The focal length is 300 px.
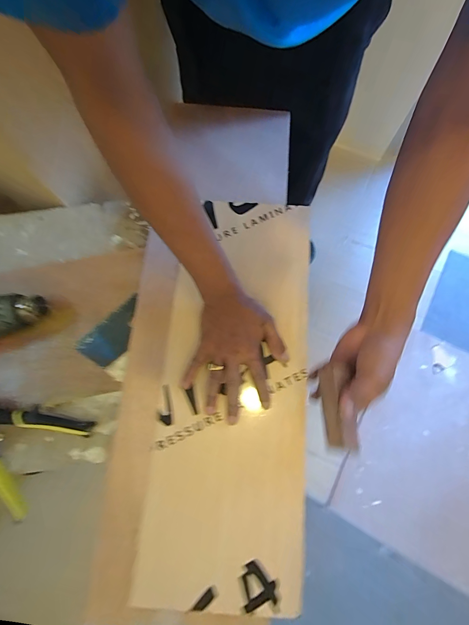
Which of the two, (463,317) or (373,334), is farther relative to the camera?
(463,317)

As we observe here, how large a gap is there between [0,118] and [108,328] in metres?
0.34

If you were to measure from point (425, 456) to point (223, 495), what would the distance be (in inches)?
34.97

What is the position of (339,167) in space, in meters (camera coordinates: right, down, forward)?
(0.456, -0.628, 1.261)

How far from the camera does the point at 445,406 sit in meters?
1.00

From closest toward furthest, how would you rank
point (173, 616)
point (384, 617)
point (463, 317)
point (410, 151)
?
point (410, 151) < point (173, 616) < point (384, 617) < point (463, 317)

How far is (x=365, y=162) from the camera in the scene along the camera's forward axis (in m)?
1.24

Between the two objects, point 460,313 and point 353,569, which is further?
point 460,313

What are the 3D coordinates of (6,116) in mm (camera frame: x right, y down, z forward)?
(-330, -285, 435)

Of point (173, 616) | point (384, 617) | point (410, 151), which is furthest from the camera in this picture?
point (384, 617)

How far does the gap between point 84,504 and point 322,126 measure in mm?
1341

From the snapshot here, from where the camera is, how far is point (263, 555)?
1.260 feet

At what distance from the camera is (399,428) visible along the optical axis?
3.249 feet

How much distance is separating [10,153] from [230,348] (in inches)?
30.93

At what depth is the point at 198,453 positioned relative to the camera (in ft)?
1.38

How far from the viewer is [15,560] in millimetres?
920

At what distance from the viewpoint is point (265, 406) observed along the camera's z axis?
0.43m

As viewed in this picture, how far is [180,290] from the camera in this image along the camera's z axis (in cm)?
47.7

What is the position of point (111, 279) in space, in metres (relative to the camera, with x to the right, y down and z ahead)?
(-0.208, -0.055, 0.506)

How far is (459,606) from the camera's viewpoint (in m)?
0.84

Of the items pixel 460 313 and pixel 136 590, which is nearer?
pixel 136 590

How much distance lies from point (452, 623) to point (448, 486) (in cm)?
34.5

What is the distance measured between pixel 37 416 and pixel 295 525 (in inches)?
15.19
